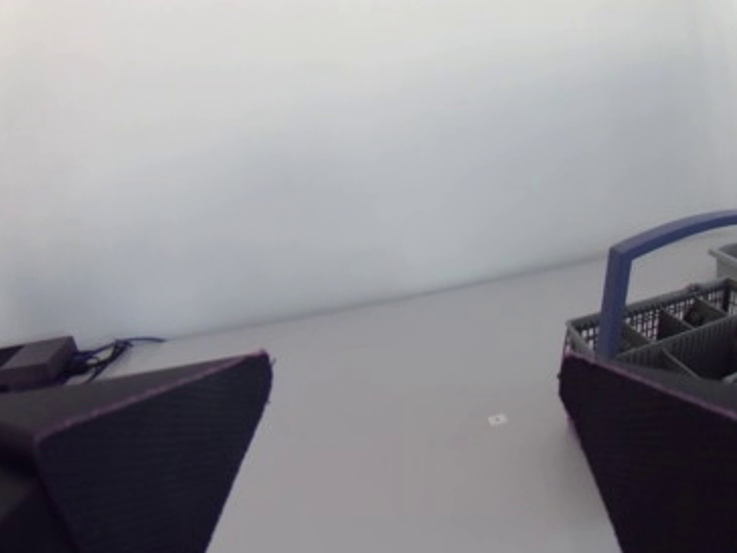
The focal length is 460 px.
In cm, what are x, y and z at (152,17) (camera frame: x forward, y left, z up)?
(63.3, 38.1, 43.3)

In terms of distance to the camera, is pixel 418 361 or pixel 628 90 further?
pixel 628 90

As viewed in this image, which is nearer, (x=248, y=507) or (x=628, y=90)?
(x=248, y=507)

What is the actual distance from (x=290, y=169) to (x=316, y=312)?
10.05 inches

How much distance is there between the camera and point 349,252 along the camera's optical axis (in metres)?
0.786

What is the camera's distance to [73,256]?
2.440ft

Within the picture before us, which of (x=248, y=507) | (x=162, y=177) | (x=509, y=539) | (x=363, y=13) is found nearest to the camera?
(x=509, y=539)

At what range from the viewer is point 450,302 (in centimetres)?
75.8

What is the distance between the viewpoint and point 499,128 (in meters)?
0.741

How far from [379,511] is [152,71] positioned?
2.388 ft

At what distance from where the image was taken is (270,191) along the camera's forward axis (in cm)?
74.5

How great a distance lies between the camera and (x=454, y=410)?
19.14 inches

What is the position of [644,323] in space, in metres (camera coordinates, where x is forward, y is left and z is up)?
(0.384, -0.265, -0.047)

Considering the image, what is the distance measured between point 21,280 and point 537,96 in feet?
3.492

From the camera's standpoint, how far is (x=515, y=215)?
0.791 meters

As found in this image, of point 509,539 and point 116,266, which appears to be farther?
point 116,266

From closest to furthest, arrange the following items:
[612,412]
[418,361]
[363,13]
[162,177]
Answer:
1. [612,412]
2. [418,361]
3. [363,13]
4. [162,177]

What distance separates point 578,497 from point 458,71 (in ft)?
2.149

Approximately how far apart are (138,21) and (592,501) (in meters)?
0.913

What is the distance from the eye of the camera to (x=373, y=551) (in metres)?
0.323

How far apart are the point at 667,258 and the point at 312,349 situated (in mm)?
679

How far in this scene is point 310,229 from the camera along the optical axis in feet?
2.525

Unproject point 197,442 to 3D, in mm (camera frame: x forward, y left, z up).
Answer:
(75, 31, -30)
